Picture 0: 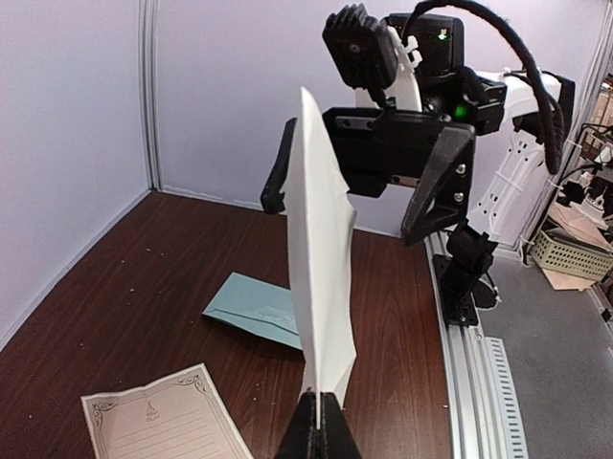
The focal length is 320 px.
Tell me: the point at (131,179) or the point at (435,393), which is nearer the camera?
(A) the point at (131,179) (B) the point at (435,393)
B
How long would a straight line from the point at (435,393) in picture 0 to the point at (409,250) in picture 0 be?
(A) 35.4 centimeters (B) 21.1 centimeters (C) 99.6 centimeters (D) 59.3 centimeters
A
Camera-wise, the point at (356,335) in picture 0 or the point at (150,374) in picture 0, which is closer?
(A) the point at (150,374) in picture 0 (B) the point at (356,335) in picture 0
A
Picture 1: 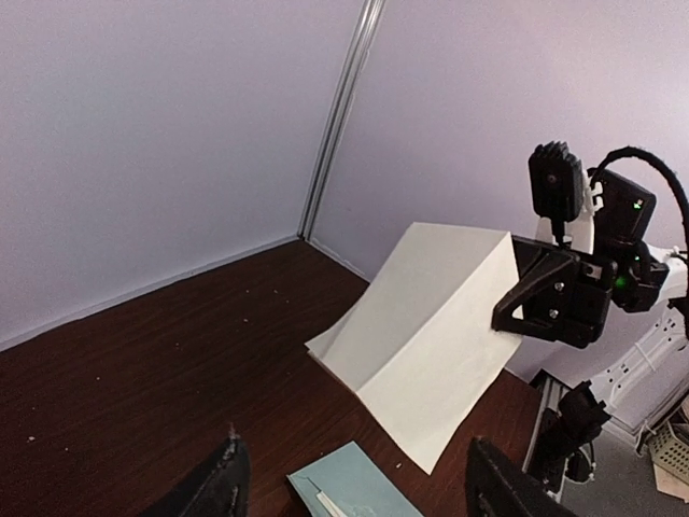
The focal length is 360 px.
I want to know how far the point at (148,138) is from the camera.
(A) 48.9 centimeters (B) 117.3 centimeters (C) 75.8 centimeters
A
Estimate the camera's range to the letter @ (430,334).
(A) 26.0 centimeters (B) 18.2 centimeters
B
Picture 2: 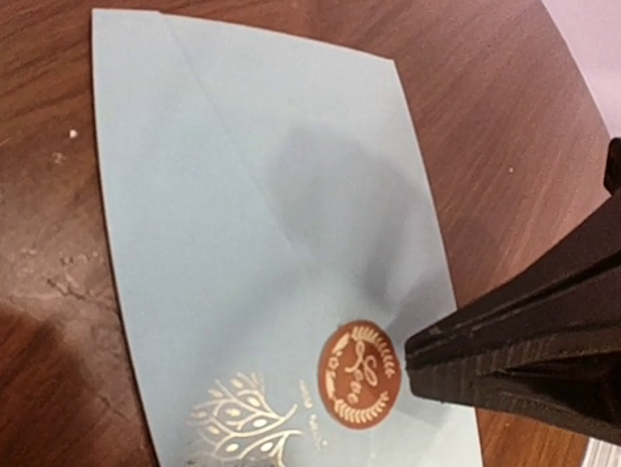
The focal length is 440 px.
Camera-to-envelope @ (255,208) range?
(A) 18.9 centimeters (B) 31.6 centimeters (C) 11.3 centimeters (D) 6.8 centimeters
C
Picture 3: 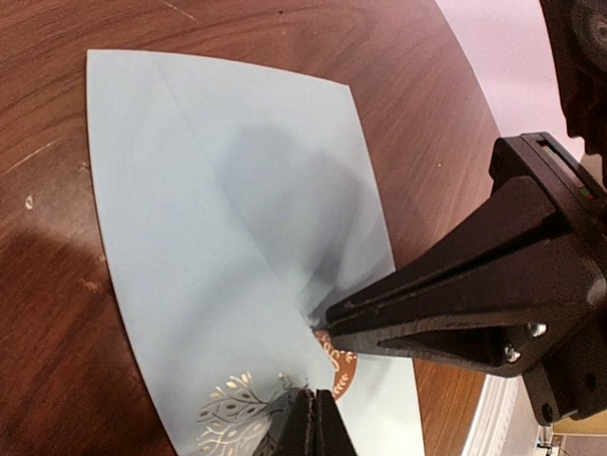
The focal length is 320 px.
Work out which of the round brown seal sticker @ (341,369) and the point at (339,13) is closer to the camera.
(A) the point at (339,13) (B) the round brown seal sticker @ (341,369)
B
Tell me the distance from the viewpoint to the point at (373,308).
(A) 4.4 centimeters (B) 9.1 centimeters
B
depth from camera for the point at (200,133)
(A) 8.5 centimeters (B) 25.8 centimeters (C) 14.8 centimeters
A
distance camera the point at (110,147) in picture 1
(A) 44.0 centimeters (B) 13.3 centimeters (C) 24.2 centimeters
A
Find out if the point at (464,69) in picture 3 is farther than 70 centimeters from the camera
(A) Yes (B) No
B
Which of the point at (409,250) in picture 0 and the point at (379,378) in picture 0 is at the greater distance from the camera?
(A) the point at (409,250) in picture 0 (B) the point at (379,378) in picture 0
A
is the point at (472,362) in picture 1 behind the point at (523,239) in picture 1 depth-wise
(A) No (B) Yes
A
